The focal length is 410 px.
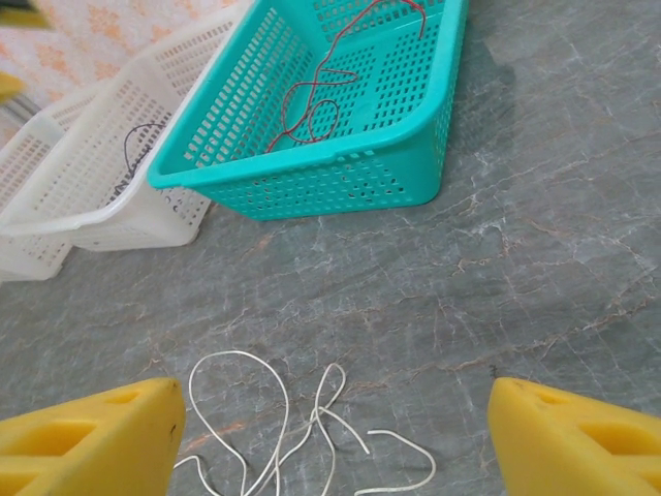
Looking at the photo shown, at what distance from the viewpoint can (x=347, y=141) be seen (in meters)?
0.236

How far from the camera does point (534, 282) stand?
0.809 ft

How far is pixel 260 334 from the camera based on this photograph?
0.327 m

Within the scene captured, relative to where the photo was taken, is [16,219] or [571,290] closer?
[571,290]

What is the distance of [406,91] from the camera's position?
0.415 meters

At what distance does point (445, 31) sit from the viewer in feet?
0.825

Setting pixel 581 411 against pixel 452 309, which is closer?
pixel 581 411

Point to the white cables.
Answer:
(300, 435)

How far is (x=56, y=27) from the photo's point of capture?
2.024 ft

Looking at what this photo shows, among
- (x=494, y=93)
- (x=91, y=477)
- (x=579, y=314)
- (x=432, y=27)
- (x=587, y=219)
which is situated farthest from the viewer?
(x=432, y=27)

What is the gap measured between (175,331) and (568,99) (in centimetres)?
39.1

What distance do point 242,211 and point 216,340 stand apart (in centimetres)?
12.0

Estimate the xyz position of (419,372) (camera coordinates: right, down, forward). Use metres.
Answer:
(0.053, 0.079, 0.249)

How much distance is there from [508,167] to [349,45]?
0.313 m

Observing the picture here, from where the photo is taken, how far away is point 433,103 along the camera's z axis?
21.8cm

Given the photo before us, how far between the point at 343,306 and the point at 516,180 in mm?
158

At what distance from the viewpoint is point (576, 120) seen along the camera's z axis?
11.71 inches

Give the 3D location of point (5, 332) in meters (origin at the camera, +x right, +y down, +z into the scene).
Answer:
(-0.447, 0.119, 0.543)
